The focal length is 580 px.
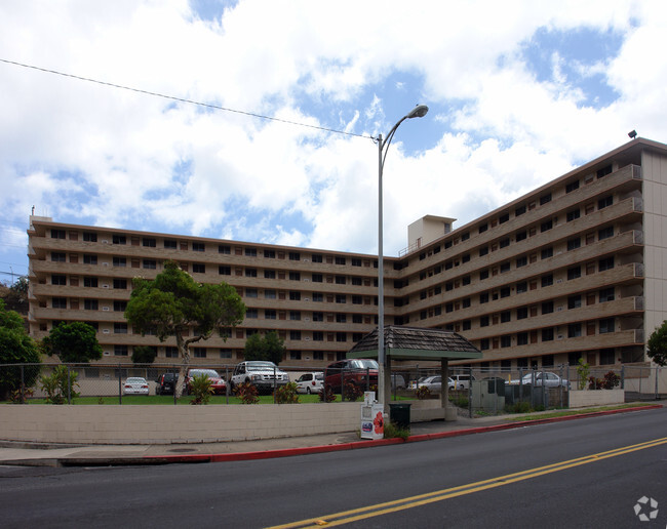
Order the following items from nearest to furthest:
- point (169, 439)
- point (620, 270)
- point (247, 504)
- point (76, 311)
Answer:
point (247, 504) < point (169, 439) < point (620, 270) < point (76, 311)

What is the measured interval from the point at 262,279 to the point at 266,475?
2340 inches

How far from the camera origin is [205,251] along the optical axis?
6788 centimetres

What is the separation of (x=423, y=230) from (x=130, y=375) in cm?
6286

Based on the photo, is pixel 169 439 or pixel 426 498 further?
pixel 169 439

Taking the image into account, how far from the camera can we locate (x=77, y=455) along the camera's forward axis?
13234mm

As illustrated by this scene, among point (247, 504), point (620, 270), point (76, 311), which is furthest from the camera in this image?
point (76, 311)

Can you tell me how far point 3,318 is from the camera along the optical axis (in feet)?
127

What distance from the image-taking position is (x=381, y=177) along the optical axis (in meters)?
18.5

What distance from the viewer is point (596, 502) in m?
7.38

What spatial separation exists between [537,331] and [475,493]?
161ft

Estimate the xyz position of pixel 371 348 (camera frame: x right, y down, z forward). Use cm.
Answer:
(129, 281, 1952)

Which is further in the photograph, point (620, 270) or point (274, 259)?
point (274, 259)

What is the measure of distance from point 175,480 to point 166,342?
189ft

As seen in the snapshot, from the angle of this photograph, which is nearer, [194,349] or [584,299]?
[584,299]

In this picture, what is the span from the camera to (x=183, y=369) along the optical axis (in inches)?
699

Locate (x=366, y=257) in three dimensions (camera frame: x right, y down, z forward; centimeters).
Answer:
(433, -87, 7538)

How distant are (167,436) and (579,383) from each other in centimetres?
2244

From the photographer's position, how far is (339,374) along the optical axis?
19.2 metres

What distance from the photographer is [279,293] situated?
232 ft

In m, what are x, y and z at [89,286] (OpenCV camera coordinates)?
(-26.56, 2.40, 63.34)

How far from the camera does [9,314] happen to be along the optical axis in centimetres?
4012

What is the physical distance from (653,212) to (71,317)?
2203 inches
